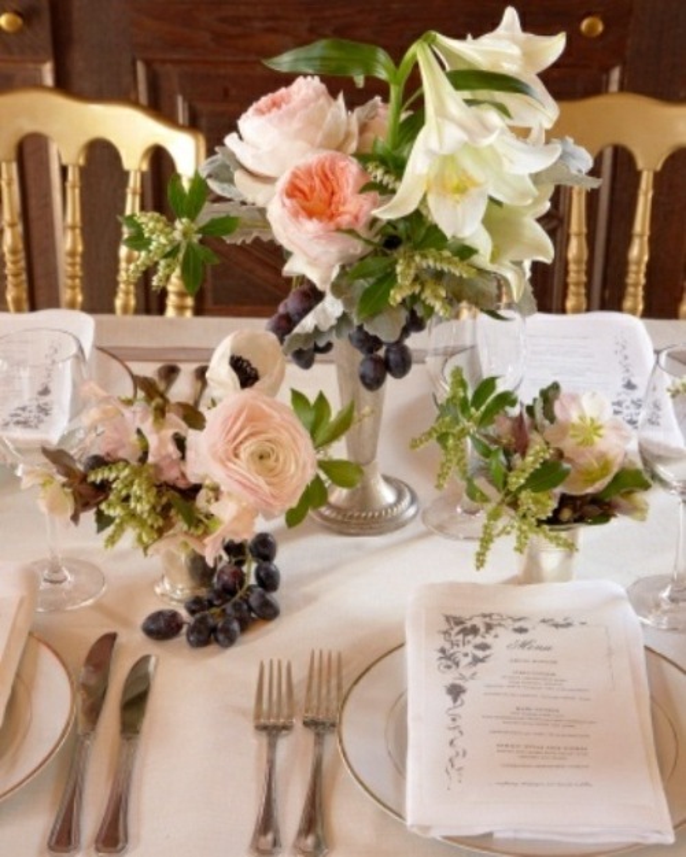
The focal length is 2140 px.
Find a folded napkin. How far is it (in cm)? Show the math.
Location: (530, 716)
Edges: (439, 584), (620, 842)
Apparent span = sqrt((620 - 439)**2 + (842 - 584)**2) = 315 px
Physical span ~ 24.3 cm
Depth = focal length * physical span / apparent span = 2140 * 24.3 / 315 = 165.1 cm
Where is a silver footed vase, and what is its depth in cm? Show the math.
Location: (362, 446)
Edges: (346, 339), (372, 535)
Apparent span = sqrt((372 - 346)**2 + (535 - 339)**2) = 198 px
Physical span ~ 18.2 cm
Depth = focal length * physical span / apparent span = 2140 * 18.2 / 198 = 196.7 cm
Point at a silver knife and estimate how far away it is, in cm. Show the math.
Location: (84, 741)
Edges: (59, 853), (103, 634)
Apparent span = sqrt((103 - 59)**2 + (853 - 634)**2) = 223 px
Physical span ~ 17.6 cm
Depth = focal length * physical span / apparent span = 2140 * 17.6 / 223 = 168.9 cm
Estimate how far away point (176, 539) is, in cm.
171.8
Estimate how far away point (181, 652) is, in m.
1.792
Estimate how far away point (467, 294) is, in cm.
178.9
